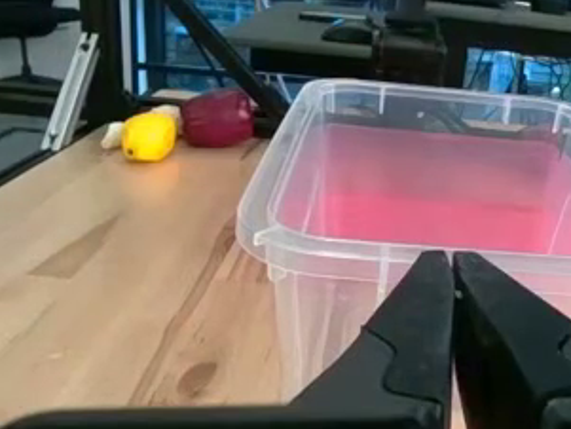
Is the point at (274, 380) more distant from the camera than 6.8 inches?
Yes.
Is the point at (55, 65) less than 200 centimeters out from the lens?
No.
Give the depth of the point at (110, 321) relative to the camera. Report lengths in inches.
I'd say 16.4 inches.
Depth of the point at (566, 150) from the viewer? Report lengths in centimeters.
It's roughly 37.7 centimeters from the lens.
